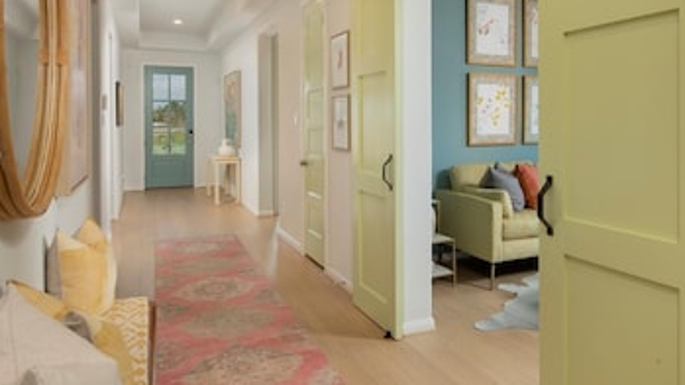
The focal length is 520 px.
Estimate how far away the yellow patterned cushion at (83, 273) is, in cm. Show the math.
Opposite edges: (102, 233), (102, 313)
Actual size ≈ 30.8 cm
Apparent size = 313 − 233 = 80 px
Depth = focal length × actual size ÷ apparent size = 520 × 30.8 ÷ 80 = 200.2 cm
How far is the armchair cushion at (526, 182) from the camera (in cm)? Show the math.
Opposite edges: (518, 162), (534, 208)
Actual size ≈ 41.8 cm
Apparent size = √((534 − 518)² + (208 − 162)²) = 49 px
Depth = focal length × actual size ÷ apparent size = 520 × 41.8 ÷ 49 = 443.6 cm
